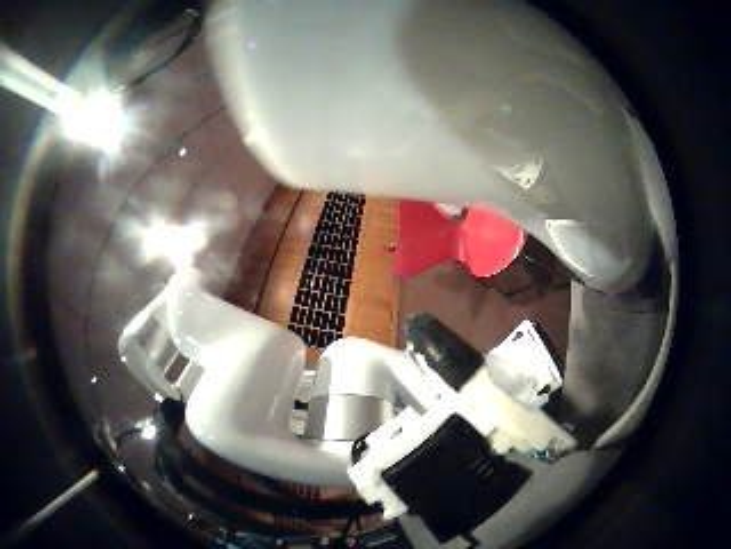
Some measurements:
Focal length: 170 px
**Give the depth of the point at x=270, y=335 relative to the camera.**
That's 6.5in.

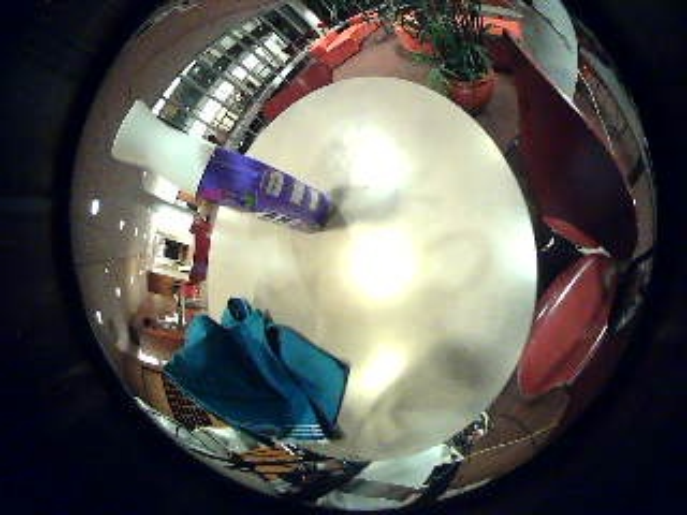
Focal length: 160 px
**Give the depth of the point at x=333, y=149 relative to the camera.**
That's 10.0in.

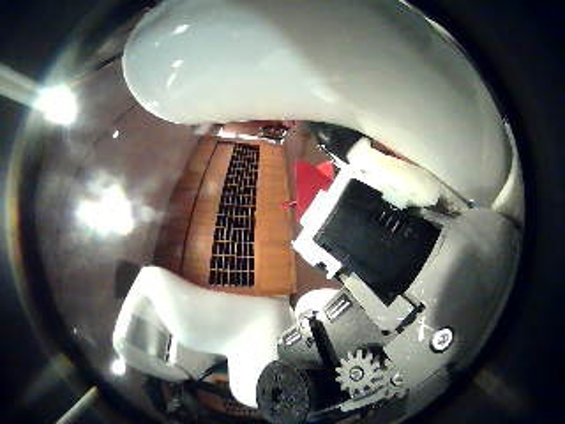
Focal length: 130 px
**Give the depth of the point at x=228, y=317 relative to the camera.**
That's 4.4in.

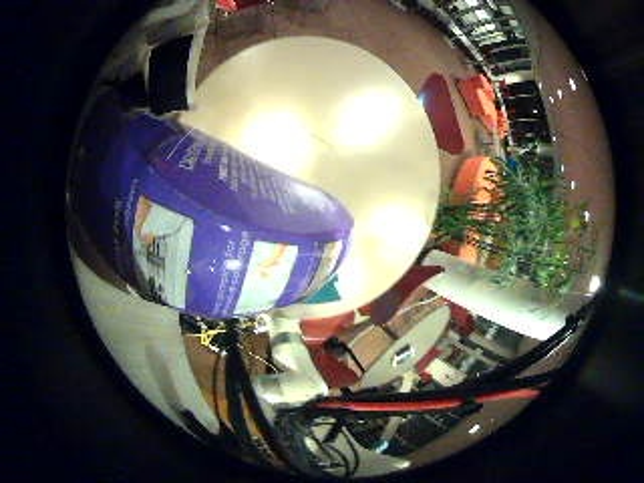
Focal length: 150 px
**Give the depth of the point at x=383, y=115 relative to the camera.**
That's 18.2in.

